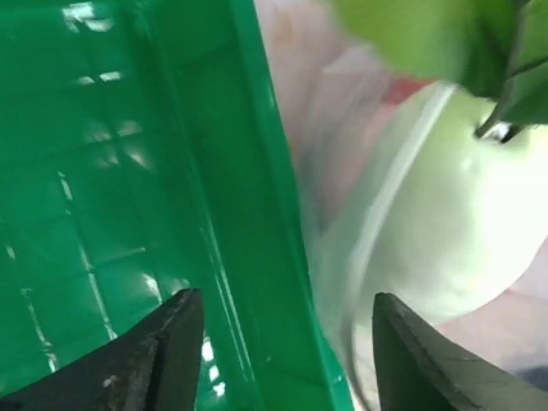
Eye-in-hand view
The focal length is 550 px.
depth of the point at x=524, y=78 ... 12 cm
the point at x=115, y=47 depth estimate ... 25 cm
range the point at x=447, y=10 to the point at x=524, y=78 ... 2 cm
